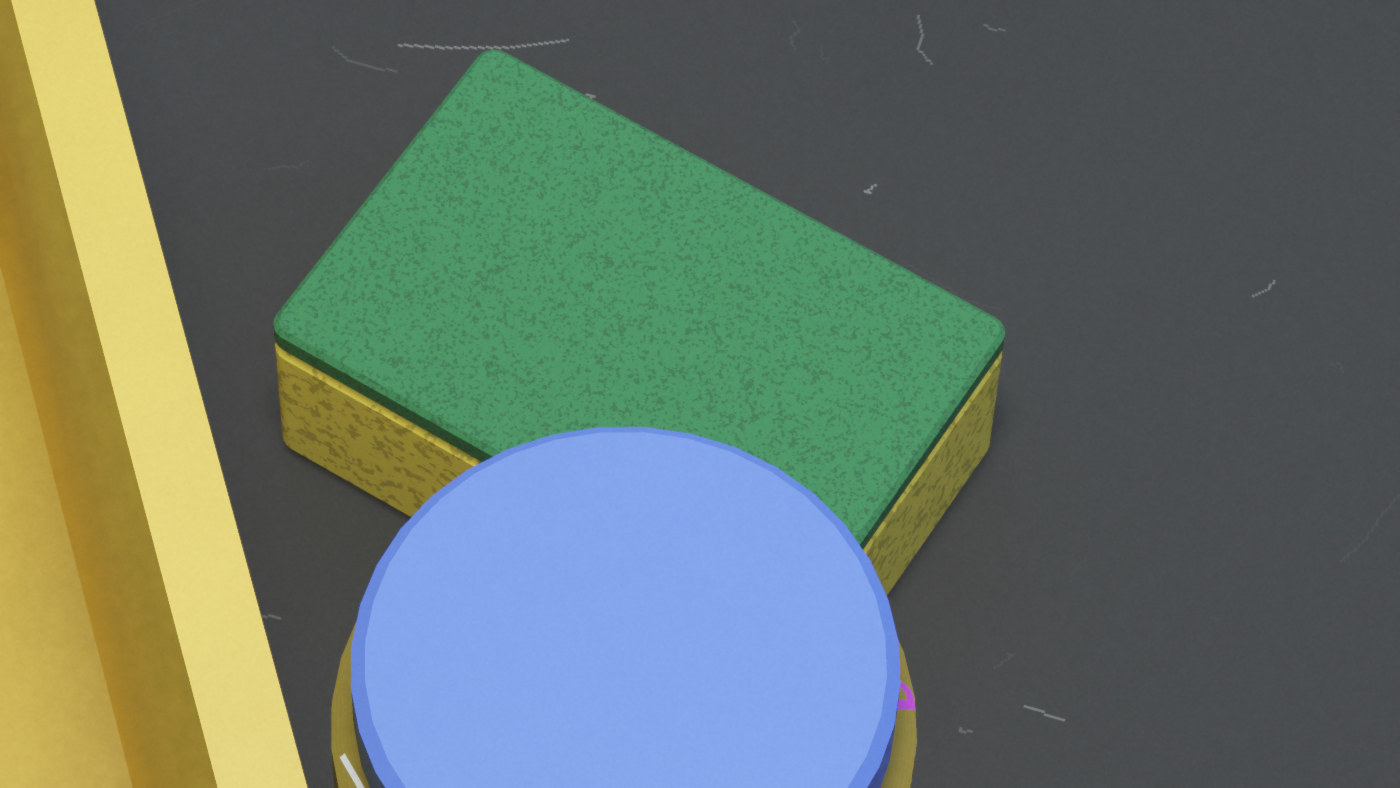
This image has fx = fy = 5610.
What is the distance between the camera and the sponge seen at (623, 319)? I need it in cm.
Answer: Approximately 94.5cm
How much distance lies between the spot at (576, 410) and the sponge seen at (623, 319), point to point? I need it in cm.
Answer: Approximately 1.9cm
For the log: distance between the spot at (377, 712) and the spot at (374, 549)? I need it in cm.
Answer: Approximately 18.2cm
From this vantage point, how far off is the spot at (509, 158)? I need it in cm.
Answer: Approximately 96.0cm
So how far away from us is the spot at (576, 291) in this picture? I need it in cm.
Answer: Approximately 94.7cm
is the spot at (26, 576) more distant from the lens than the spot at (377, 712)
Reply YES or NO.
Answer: YES
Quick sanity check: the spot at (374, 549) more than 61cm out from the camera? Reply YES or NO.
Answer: YES
